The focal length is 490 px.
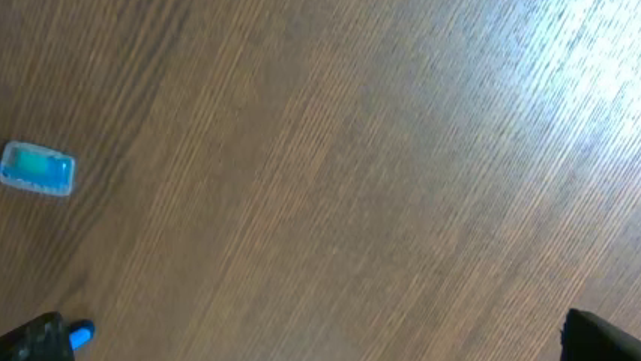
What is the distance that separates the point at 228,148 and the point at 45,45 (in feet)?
0.37

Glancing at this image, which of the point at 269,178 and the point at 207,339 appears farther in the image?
the point at 207,339

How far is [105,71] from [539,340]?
317mm

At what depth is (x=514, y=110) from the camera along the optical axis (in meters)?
0.28

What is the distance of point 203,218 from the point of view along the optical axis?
288 mm

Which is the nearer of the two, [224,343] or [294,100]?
[294,100]

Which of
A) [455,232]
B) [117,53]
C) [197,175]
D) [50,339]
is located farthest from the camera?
[455,232]

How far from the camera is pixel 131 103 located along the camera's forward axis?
0.27 metres

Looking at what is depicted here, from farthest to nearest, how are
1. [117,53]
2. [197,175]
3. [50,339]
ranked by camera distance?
[197,175]
[117,53]
[50,339]

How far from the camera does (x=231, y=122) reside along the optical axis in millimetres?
273

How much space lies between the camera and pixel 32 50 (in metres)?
0.26

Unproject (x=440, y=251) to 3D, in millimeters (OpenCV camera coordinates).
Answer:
(74, 44, 305)

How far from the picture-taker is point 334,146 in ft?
0.92

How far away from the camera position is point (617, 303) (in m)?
0.32

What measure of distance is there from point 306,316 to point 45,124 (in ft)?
0.63

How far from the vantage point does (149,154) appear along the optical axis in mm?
275

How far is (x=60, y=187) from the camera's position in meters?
0.27

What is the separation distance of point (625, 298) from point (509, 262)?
0.278ft

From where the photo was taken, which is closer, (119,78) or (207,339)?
(119,78)

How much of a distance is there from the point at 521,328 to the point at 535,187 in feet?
0.32

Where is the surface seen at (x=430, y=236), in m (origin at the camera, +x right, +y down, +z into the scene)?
(0.067, 0.034, 0.301)

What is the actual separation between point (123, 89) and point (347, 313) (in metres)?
0.19

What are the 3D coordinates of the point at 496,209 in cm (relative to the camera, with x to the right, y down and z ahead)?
(10.6, 1.7, 29.9)
